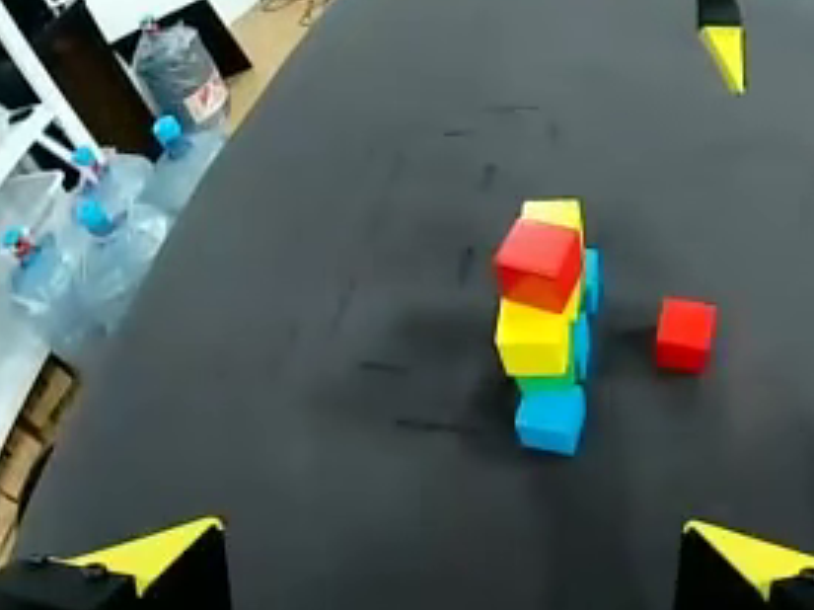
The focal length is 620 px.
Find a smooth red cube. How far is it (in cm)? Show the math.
Pixel: (543, 259)
Opposite edges: (495, 256), (582, 274)
Span in the image = √((582 − 495)² + (274 − 256)²) = 89 px
Physical span ≈ 4.1 cm
Distance = focal length × physical span ÷ span in the image = 620 × 4.1 ÷ 89 = 28.6 cm
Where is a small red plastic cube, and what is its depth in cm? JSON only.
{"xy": [688, 321], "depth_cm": 33.6}
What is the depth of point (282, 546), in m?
0.342
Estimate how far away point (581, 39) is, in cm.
58.4
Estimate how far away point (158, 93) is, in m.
1.967
